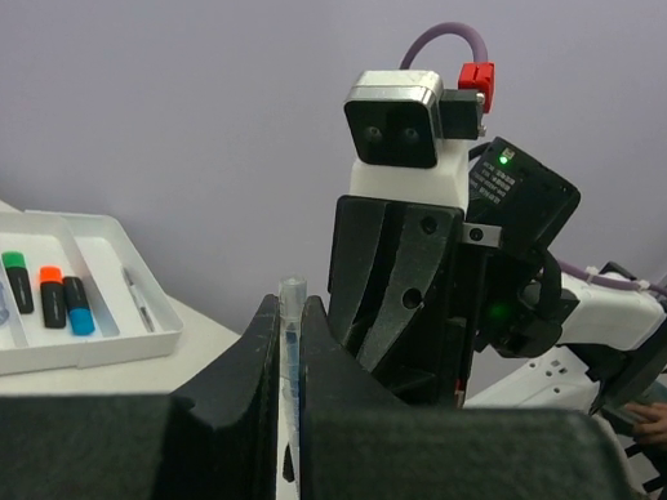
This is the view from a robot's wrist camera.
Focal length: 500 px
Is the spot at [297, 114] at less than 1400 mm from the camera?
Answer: Yes
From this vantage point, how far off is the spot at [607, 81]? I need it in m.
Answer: 0.618 m
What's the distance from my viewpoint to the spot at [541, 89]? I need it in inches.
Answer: 24.9 in
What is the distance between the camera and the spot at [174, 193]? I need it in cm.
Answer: 76.2 cm
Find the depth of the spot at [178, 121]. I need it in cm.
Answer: 72.4 cm
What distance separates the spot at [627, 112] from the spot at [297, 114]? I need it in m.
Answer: 0.419 m
